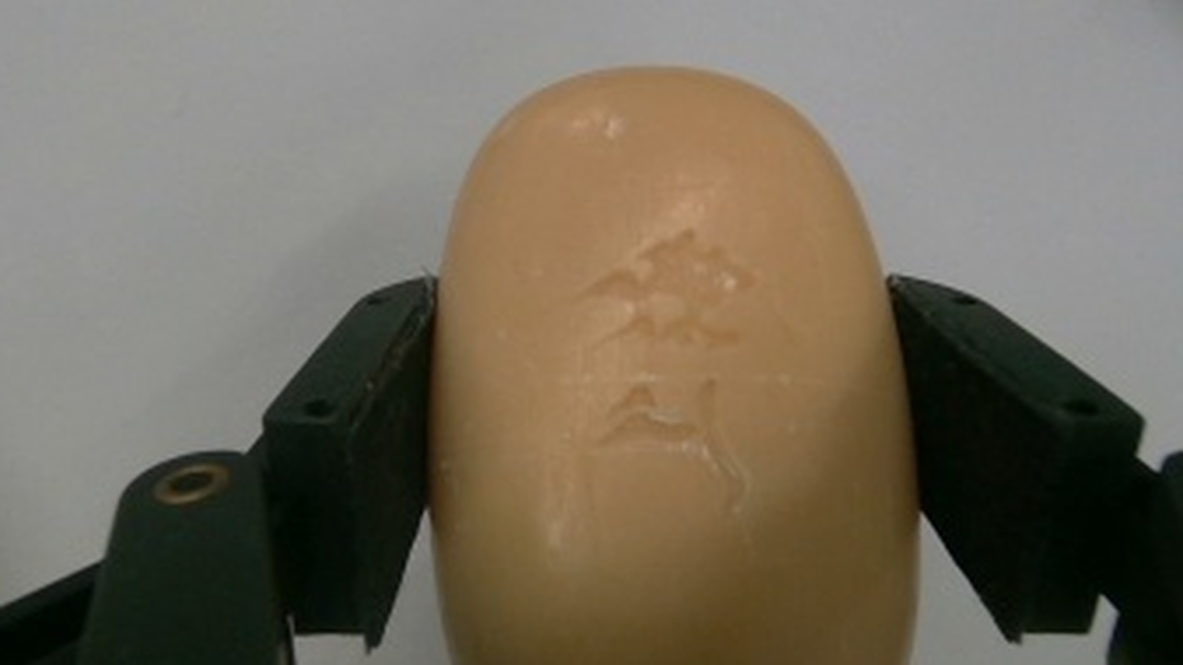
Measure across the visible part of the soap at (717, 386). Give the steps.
Actual size ~ 5.2 cm
Edges: (432, 386), (901, 386)
Size in pixels = 901 - 432 = 469 px
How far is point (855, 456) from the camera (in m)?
0.078
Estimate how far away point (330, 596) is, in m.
0.070
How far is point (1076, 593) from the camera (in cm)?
6.9
